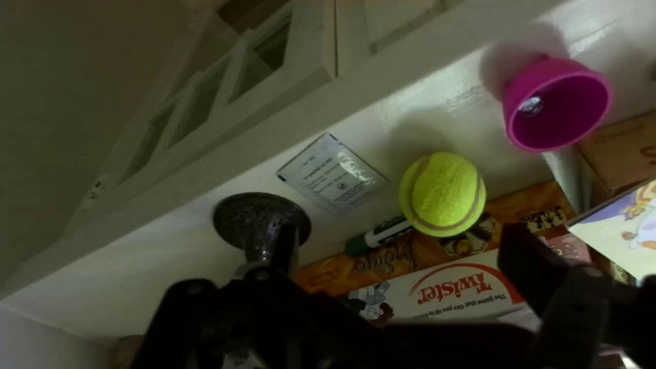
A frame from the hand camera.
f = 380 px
green-capped marker position in the image: (379, 236)
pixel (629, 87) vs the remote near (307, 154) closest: not visible
foil packet pixel: (335, 175)
orange box position in the image: (328, 272)
pixel (578, 90) to pixel (400, 147) dist: 11.9 cm
Twister box visible: yes
real distance pixel (142, 345) to pixel (466, 79): 23.5 cm
